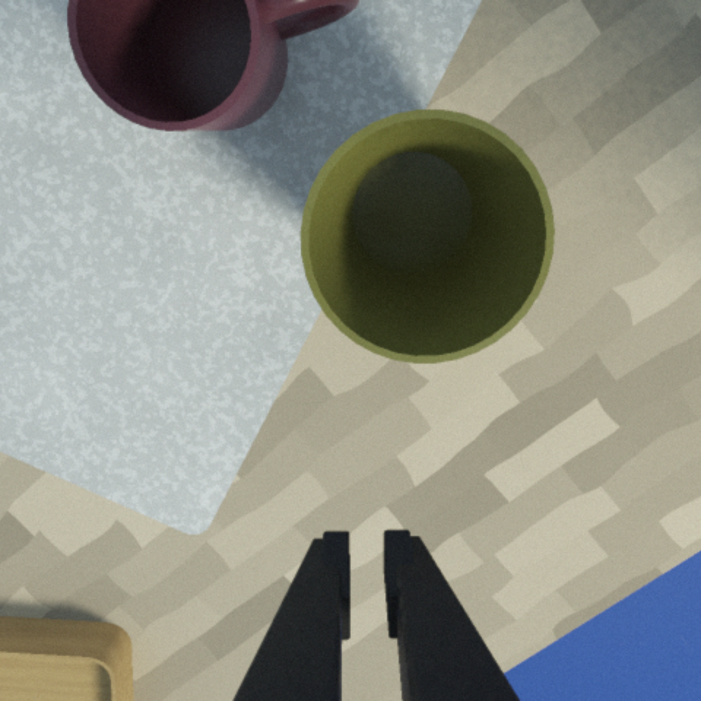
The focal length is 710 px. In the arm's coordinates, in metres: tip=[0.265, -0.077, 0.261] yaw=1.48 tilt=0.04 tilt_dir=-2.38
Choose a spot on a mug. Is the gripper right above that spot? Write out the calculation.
Mug: pixel (192, 56)
Going straight down, the gripper lands at: (368, 313)
Offset right in the picture ≈ -0.079 m
Offset up in the picture ≈ 0.121 m
Picture right, in the arm's axes = (cos(yaw), sin(yaw)) = (cos(1.48), sin(1.48)) = (0.091, 0.996)
Picture up, in the arm's axes = (-sin(yaw), cos(yaw)) = (-0.996, 0.091)
Move = offset right · picture right + offset up · picture up = -0.079 · (0.091, 0.996) + 0.121 · (-0.996, 0.091) = (-0.128, -0.068) m
Goal = tip + move = (0.265, -0.077) + (-0.128, -0.068) = (0.137, -0.145) m
Distance to move = √((-0.128)² + (-0.068)²) = 0.145 m
Lined up (within 0.02 m)? 0.145 ≥ 0.02, so no
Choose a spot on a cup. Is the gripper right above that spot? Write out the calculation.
Cup: pixel (427, 235)
Going straight down, the gripper lands at: (368, 313)
Offset right in the picture ≈ 0.029 m
Offset up in the picture ≈ 0.040 m
Picture right, in the arm's axes = (cos(yaw), sin(yaw)) = (cos(1.48), sin(1.48)) = (0.091, 0.996)
Picture up, in the arm's axes = (-sin(yaw), cos(yaw)) = (-0.996, 0.091)
Move = offset right · picture right + offset up · picture up = 0.029 · (0.091, 0.996) + 0.040 · (-0.996, 0.091) = (-0.037, 0.033) m
Goal = tip + move = (0.265, -0.077) + (-0.037, 0.033) = (0.228, -0.044) m
Distance to move = √((-0.037)² + 0.033²) = 0.050 m
Lined up (within 0.02 m)? 0.050 ≥ 0.02, so no
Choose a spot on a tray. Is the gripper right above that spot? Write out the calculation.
Tray: pixel (13, 672)
Going straight down, the gripper lands at: (368, 313)
Offset right in the picture ≈ -0.215 m
Offset up in the picture ≈ -0.220 m
Picture right, in the arm's axes = (cos(yaw), sin(yaw)) = (cos(1.48), sin(1.48)) = (0.091, 0.996)
Picture up, in the arm's axes = (-sin(yaw), cos(yaw)) = (-0.996, 0.091)
Move = offset right · picture right + offset up · picture up = -0.215 · (0.091, 0.996) + (-0.220) · (-0.996, 0.091) = (0.200, -0.234) m
Goal = tip + move = (0.265, -0.077) + (0.200, -0.234) = (0.465, -0.311) m
Distance to move = √(0.200² + (-0.234)²) = 0.308 m
Lined up (within 0.02 m)? 0.308 ≥ 0.02, so no
